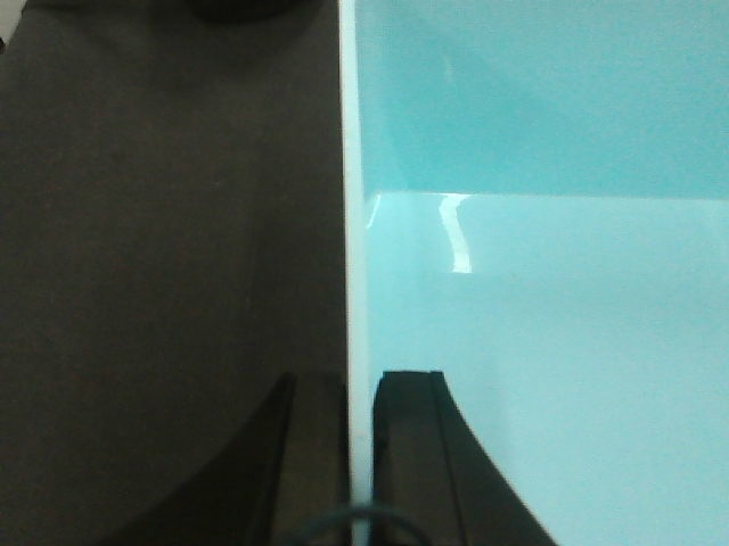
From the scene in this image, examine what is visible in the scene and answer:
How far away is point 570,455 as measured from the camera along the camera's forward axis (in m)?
0.208

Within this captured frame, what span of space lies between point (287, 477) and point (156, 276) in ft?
1.306

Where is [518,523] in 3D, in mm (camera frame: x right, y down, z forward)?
(20, 33, 68)

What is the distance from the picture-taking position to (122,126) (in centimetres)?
52.6

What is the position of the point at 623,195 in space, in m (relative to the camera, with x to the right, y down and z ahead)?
(0.117, -0.023, 0.245)

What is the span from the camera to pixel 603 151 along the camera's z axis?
0.777ft

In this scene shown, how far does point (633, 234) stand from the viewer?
237 millimetres

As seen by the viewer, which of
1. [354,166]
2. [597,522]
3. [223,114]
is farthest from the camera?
[223,114]

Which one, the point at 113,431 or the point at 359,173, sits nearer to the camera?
the point at 359,173

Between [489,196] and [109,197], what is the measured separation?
36.2 cm

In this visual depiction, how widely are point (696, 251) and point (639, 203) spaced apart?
0.097ft

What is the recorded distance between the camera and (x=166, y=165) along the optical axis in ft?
1.651

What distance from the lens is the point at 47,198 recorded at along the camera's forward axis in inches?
19.29

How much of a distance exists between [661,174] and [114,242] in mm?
397

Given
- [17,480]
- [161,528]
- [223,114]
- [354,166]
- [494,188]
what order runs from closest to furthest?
[161,528] < [354,166] < [494,188] < [17,480] < [223,114]

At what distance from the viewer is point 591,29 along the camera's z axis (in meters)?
0.201

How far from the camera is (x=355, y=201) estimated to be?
0.115 meters

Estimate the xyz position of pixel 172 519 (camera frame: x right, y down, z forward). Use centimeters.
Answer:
(-2.1, 3.2, 6.7)

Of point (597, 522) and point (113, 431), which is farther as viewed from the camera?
point (113, 431)

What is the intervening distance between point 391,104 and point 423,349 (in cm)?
10.0

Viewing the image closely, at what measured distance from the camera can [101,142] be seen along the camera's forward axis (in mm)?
519

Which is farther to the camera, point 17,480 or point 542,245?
point 17,480
